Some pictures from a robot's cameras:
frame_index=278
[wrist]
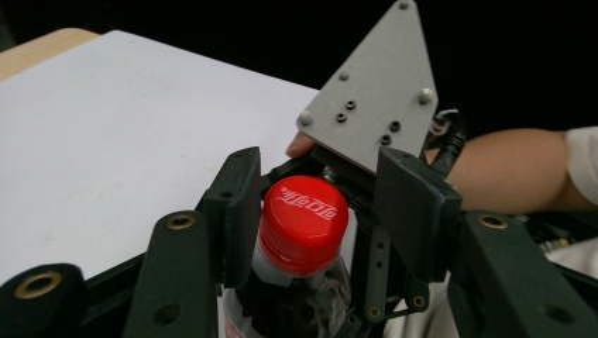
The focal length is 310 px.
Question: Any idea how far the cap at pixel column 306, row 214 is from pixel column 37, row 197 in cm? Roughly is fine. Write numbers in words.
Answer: thirty-two centimetres

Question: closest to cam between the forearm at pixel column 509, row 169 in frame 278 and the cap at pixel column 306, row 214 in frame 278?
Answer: the cap

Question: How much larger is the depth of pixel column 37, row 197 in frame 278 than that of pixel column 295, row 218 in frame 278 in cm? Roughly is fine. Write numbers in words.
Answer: nineteen centimetres

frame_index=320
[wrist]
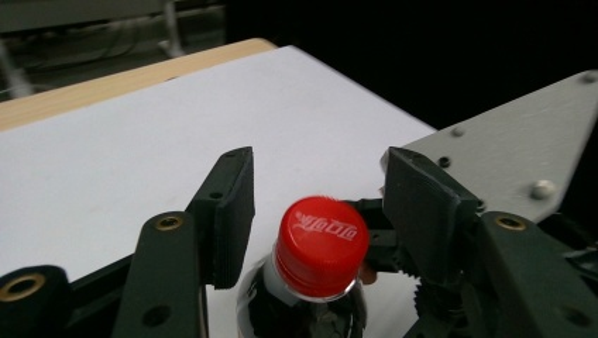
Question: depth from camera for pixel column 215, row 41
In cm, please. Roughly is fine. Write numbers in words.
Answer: one hundred ninety-four centimetres

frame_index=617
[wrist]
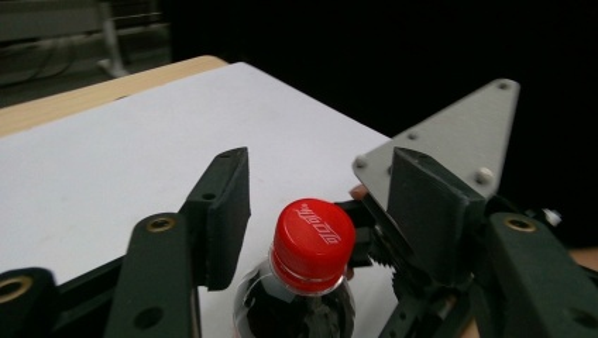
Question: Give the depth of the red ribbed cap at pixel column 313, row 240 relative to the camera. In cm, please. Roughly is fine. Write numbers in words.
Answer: thirteen centimetres

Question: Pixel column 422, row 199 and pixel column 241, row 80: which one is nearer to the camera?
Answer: pixel column 422, row 199

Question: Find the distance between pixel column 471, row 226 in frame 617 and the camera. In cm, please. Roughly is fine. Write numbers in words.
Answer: eight centimetres

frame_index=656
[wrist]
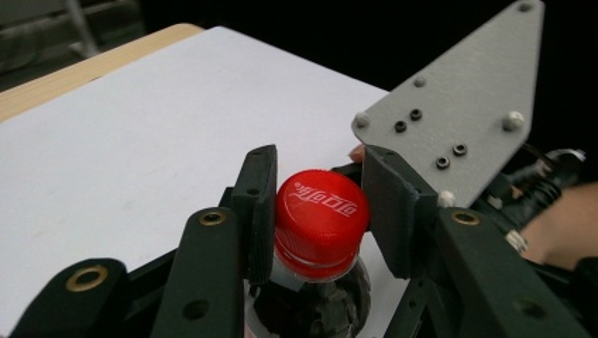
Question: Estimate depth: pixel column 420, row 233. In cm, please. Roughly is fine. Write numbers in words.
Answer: eight centimetres

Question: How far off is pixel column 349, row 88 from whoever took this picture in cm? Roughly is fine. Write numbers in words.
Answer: fifty-one centimetres

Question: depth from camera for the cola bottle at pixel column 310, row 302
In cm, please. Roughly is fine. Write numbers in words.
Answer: thirteen centimetres

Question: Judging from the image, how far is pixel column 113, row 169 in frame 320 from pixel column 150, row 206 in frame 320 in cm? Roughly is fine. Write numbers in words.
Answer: seven centimetres

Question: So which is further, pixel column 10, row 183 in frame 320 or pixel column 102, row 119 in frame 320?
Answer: pixel column 102, row 119 in frame 320

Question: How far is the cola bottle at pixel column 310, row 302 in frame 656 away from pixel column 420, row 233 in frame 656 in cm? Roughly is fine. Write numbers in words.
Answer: seven centimetres

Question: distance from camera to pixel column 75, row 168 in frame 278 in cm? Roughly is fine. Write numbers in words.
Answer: thirty-four centimetres

